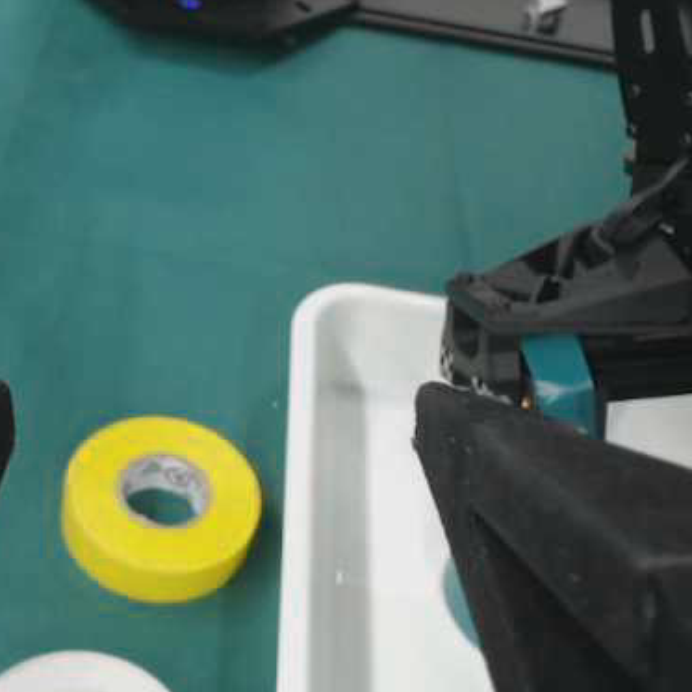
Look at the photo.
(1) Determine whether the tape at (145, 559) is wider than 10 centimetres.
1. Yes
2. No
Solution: 2.
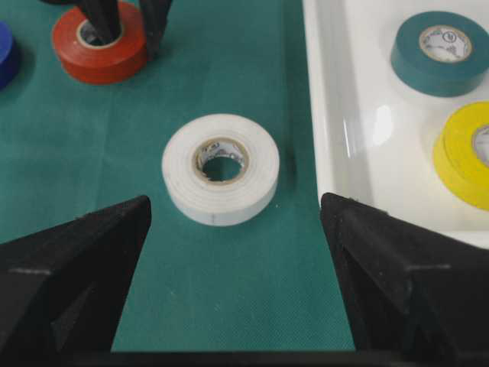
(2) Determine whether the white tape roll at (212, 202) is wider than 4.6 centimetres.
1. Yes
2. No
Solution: 1.
